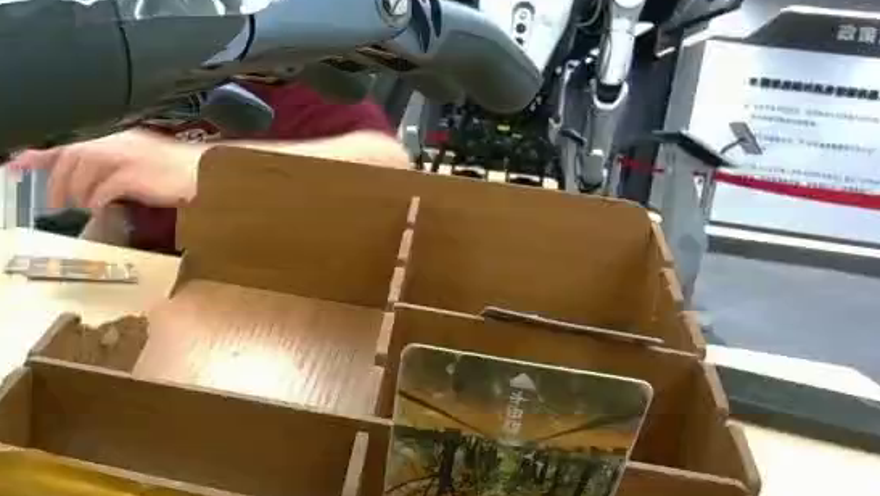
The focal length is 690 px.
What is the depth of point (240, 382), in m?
0.22
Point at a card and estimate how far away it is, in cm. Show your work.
Pixel: (515, 429)
Edge pixels: (394, 434), (621, 472)
Span in pixels = sqrt((621 - 394)**2 + (472 - 434)**2) = 230 px
Actual span ~ 4.2 cm
Distance = focal length * actual span / span in pixels = 690 * 4.2 / 230 = 12.6 cm
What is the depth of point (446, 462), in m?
0.13
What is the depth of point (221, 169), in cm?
26.4
